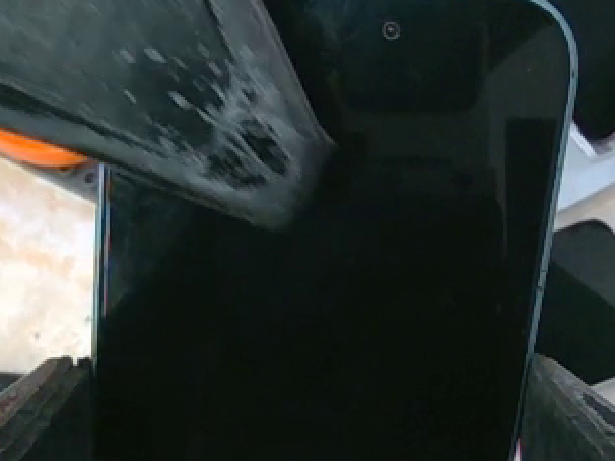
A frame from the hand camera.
### Check whether point <508, 415> lies at a greater depth than point <3, 163>. Reply YES or NO.
NO

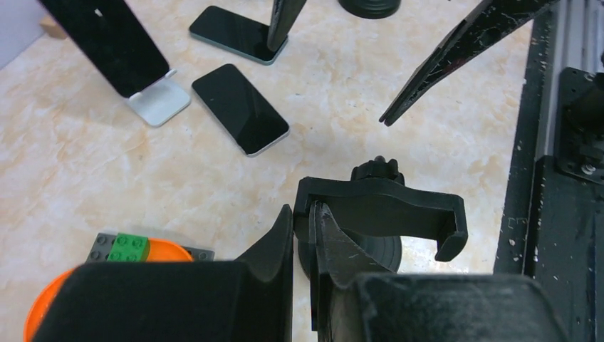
### Check whether point <107, 238> lies at a greater depth than point <427, 160>. Reply YES or NO.
NO

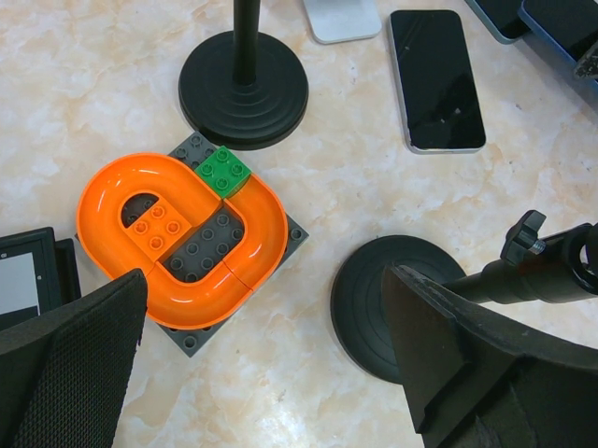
### Check whether point <226, 88> lies at a greater depth than point <465, 357>. Reply YES or NO.
YES

